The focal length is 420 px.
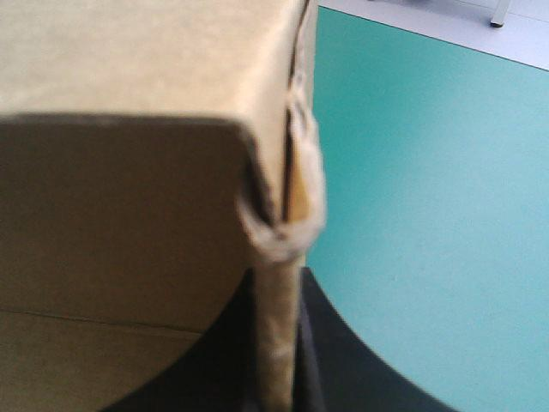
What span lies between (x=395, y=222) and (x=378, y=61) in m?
0.175

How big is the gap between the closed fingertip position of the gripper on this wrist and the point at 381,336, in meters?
0.133

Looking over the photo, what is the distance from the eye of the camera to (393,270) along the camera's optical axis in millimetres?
256

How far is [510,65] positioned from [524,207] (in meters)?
0.156

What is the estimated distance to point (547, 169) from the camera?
297 mm

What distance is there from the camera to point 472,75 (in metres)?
0.367

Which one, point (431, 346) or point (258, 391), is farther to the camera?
point (431, 346)

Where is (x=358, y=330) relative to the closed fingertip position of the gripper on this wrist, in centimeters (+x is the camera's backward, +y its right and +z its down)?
(-11.2, 4.5, 4.8)

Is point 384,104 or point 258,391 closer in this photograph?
point 258,391

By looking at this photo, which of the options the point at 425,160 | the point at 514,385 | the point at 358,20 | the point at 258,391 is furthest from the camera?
the point at 358,20

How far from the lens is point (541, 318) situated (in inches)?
9.17

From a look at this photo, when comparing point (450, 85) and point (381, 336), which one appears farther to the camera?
point (450, 85)

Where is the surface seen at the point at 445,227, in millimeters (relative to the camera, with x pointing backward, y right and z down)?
(-273, 110, 27)

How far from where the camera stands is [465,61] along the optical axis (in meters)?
0.380

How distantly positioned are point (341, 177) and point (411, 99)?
104mm

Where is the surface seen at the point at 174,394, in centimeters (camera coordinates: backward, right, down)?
(-6.2, -1.4, 3.0)

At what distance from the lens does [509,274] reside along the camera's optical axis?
25.1 centimetres

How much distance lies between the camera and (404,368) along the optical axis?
221mm

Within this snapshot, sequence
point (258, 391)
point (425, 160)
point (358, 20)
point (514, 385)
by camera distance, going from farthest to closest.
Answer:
point (358, 20) > point (425, 160) > point (514, 385) > point (258, 391)

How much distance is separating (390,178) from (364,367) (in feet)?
0.788

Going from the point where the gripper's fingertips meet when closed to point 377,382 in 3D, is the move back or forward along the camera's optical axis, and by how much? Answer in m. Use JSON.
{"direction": "back", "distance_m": 0.055}

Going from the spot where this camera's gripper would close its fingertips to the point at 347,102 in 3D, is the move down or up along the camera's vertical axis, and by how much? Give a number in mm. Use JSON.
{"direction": "up", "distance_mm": 101}

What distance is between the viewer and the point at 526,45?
1.254m

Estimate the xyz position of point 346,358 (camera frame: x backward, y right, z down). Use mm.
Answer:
(-75, 13, 30)

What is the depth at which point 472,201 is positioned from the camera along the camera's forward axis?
11.22 inches

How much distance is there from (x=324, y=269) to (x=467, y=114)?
0.180 m

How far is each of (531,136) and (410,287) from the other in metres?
0.163
